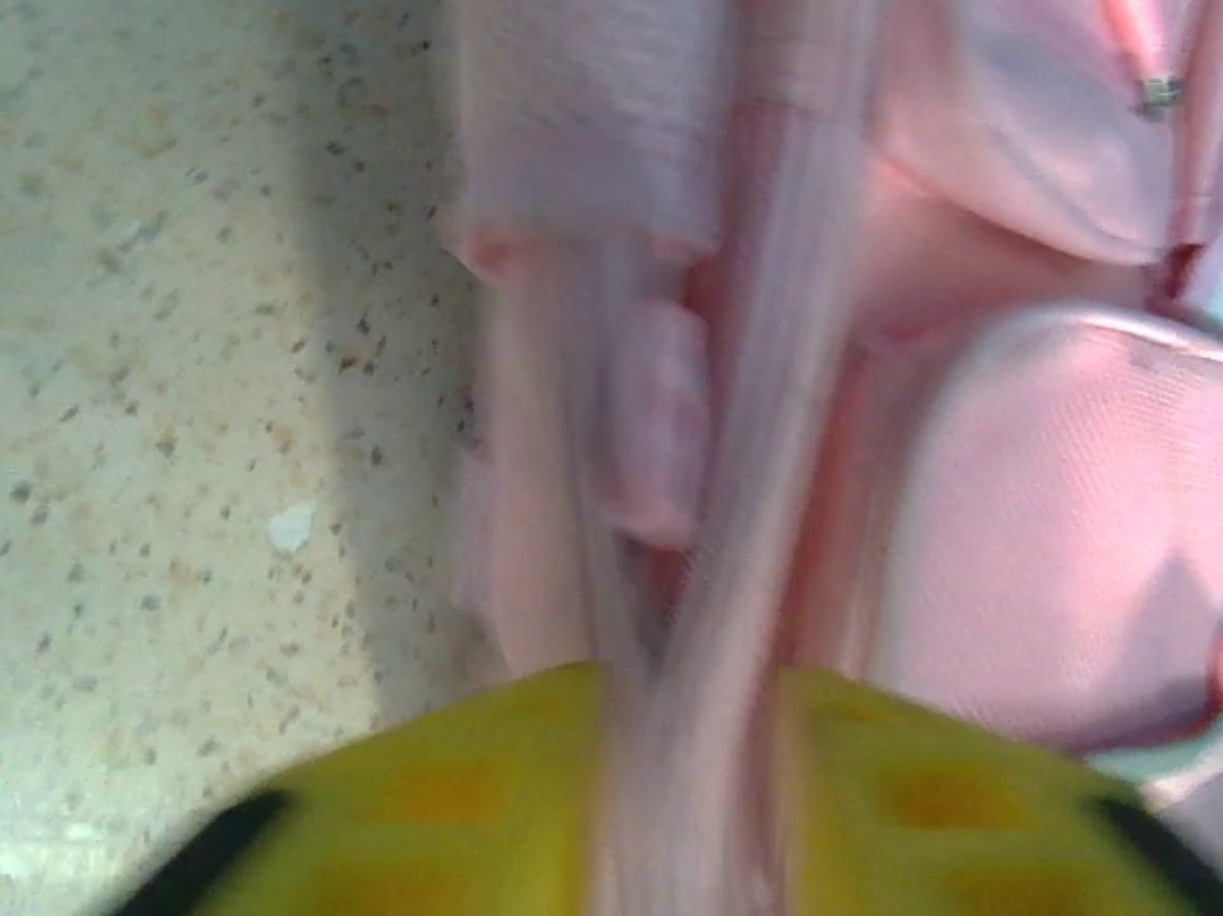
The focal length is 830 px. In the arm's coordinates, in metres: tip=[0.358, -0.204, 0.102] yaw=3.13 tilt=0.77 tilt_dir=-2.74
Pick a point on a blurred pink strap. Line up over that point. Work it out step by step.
Blurred pink strap: pixel (741, 538)
Going straight down, the gripper lands at: (616, 664)
Gap right in the image ≈ 0.016 m
Gap up in the image ≈ 0.015 m
Image right, in the arm's axes = (cos(yaw), sin(yaw)) = (cos(3.13), sin(3.13)) = (-1.000, 0.012)
Image up, in the arm's axes = (-sin(yaw), cos(yaw)) = (-0.012, -1.000)
Move = gap right × image right + gap up × image up = 0.016 × (-1.000, 0.012) + 0.015 × (-0.012, -1.000) = (-0.016, -0.015) m
Goal = tip + move = (0.358, -0.204) + (-0.016, -0.015) = (0.342, -0.219) m
Length of the move = √((-0.016)² + (-0.015)²) = 0.022 m
Lined up to begin with (within 0.02 m)? 0.022 ≥ 0.02, so no
